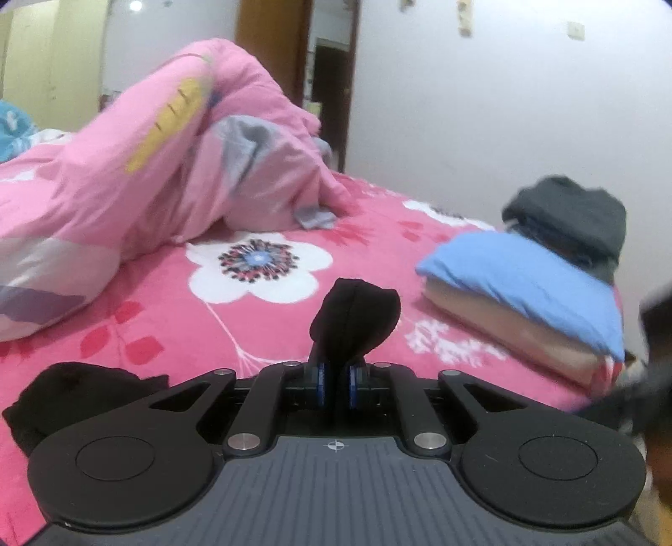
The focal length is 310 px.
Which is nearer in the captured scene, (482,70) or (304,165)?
(304,165)

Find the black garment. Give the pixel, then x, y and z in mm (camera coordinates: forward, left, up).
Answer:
(354, 323), at (104, -6, -15)

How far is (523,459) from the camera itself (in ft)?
0.17

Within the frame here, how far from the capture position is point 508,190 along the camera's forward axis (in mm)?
1327

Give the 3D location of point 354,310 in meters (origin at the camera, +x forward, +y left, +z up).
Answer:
(0.103, -0.005, -0.011)

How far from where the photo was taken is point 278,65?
6.827 feet

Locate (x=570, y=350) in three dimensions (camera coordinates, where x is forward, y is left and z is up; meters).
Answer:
(0.270, -0.255, -0.079)

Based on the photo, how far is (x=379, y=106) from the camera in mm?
1760

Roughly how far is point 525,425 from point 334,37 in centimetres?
303.5

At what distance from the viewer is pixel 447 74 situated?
4.465 ft

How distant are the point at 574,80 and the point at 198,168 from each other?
150.3 cm

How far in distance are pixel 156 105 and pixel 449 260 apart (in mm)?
475

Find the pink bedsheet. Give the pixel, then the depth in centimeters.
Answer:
(168, 303), 38.4 centimeters

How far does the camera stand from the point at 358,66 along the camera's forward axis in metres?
1.78

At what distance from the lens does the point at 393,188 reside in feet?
6.12

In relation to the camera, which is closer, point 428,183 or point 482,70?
point 482,70

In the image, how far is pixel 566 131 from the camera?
39.67 inches

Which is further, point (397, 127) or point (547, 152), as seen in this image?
point (397, 127)

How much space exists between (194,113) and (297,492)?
573 millimetres
